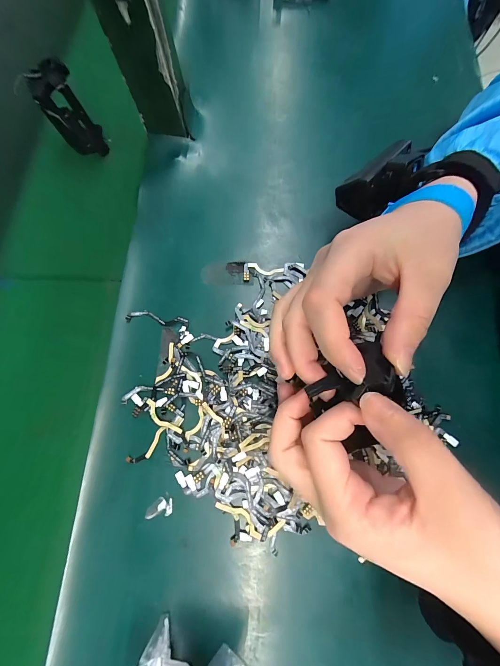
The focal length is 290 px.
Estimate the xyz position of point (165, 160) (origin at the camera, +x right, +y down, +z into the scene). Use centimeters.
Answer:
(-8.5, -17.5, 29.5)

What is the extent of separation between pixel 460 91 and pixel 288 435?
3.648 feet

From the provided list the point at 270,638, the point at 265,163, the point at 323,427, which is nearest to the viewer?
the point at 323,427

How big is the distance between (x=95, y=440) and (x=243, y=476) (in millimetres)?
116

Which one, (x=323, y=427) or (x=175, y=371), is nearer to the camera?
(x=323, y=427)

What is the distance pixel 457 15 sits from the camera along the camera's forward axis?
2.067ft

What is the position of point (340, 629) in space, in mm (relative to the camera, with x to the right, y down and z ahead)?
(60, 194, 191)

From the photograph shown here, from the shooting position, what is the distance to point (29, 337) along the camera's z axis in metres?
0.41

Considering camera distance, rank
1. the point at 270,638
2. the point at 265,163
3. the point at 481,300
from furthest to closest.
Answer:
the point at 265,163, the point at 481,300, the point at 270,638

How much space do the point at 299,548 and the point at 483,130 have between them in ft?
1.05

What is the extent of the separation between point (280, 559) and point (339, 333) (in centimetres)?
16.9

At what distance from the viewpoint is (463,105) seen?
84.6 centimetres

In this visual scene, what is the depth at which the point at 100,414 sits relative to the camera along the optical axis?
0.748 feet

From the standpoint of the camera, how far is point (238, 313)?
249 mm

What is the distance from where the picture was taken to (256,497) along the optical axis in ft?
0.69

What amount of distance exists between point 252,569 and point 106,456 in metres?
0.13

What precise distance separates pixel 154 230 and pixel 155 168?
7.4cm

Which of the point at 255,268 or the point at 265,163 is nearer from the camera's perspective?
the point at 255,268

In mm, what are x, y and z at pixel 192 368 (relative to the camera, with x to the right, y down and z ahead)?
(-47, 29, 239)

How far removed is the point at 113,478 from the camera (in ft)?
0.71

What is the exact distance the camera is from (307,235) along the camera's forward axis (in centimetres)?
27.4

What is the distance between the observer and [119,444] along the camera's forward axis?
0.22 metres

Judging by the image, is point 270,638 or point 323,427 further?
point 270,638
